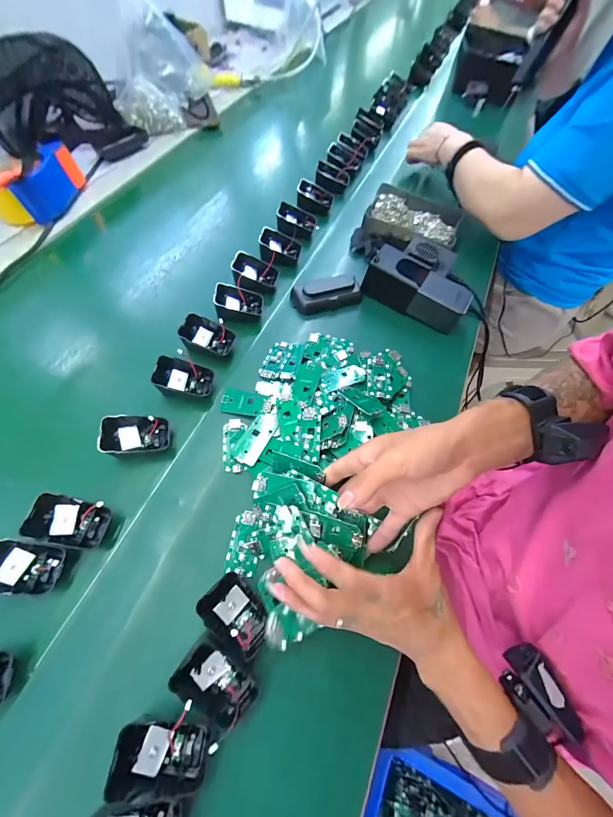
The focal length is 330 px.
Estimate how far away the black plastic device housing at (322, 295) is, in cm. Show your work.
Edges: (291, 303), (359, 286)
Physical size ≈ 10.7 cm
Apparent size = sqrt((359 - 291)^2 + (303 - 286)^2) = 70 px
Depth = focal length * physical size / apparent size = 330 * 10.7 / 70 = 50.4 cm
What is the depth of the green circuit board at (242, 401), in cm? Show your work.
Edges: (221, 400), (270, 408)
Physical size ≈ 6.3 cm
Apparent size = sqrt((270 - 221)^2 + (408 - 400)^2) = 50 px
Depth = focal length * physical size / apparent size = 330 * 6.3 / 50 = 41.6 cm
